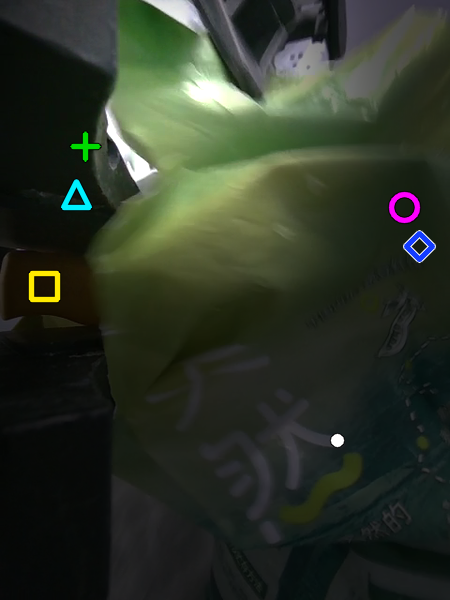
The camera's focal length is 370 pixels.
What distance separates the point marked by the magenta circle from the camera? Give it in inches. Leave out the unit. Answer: 3.5
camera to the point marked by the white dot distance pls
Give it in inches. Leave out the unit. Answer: 3.9
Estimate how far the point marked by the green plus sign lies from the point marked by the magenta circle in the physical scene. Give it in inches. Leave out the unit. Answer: 3.0
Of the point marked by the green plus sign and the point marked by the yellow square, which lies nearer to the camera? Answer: point marked by the green plus sign
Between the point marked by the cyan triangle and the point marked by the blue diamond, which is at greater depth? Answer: point marked by the blue diamond
